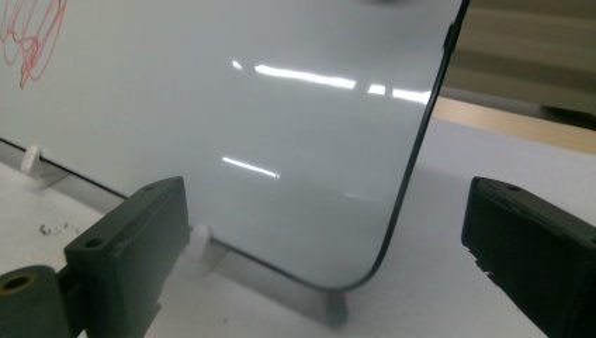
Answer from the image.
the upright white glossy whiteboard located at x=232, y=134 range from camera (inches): 7.2
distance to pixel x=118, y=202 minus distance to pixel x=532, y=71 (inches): -37.6
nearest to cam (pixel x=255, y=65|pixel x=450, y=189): pixel x=255, y=65
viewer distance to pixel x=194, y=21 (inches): 7.7
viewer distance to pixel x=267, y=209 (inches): 6.8
